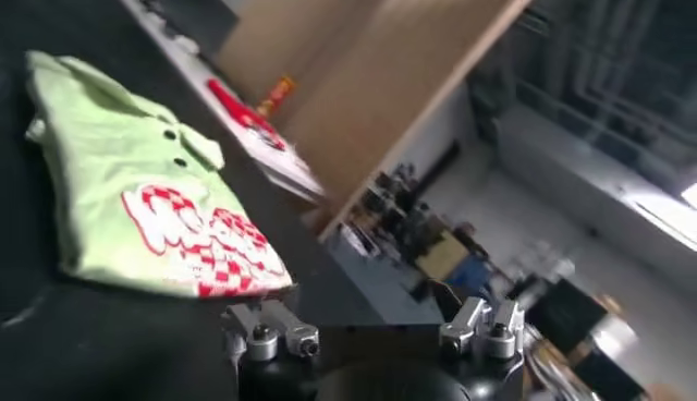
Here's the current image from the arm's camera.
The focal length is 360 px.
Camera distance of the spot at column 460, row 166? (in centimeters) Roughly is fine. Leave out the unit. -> 655
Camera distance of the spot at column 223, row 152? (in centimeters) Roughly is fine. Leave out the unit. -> 57
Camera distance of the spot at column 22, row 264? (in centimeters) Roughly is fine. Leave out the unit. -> 19
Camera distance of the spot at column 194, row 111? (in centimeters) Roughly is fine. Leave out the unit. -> 64
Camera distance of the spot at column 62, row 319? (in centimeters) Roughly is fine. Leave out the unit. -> 18
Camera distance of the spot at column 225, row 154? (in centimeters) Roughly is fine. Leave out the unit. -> 57
